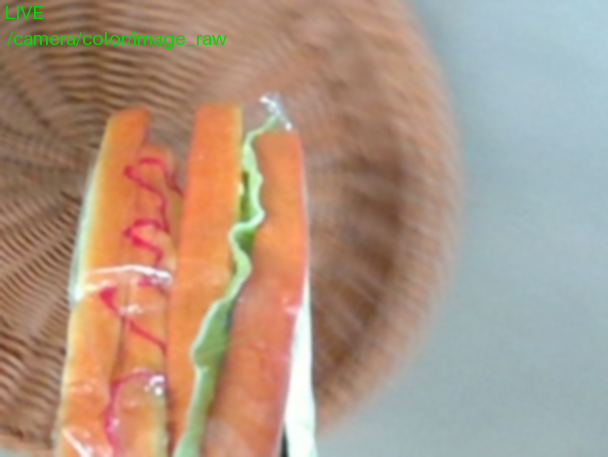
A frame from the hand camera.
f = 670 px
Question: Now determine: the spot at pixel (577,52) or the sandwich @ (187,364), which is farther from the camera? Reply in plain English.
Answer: Farther: the spot at pixel (577,52)

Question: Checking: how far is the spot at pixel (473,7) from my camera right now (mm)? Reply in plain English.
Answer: I'd estimate 289 mm.

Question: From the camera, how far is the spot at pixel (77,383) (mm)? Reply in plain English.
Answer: 117 mm from the camera.

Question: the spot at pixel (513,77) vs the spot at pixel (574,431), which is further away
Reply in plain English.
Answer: The spot at pixel (574,431).

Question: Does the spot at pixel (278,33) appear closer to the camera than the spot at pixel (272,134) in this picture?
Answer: no

